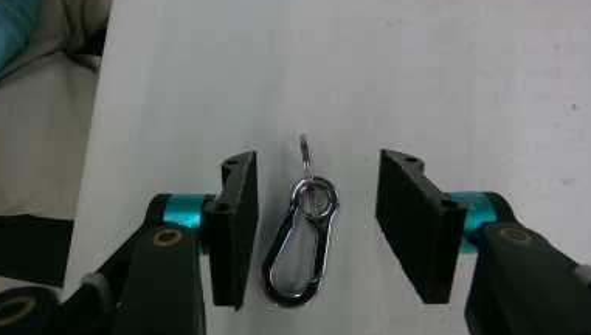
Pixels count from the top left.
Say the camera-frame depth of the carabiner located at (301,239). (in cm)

13.1

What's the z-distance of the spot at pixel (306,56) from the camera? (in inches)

5.7

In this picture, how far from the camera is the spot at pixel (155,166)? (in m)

0.135

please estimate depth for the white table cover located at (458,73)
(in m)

0.146

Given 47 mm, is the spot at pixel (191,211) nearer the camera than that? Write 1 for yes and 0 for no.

0

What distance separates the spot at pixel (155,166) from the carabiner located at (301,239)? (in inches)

2.6

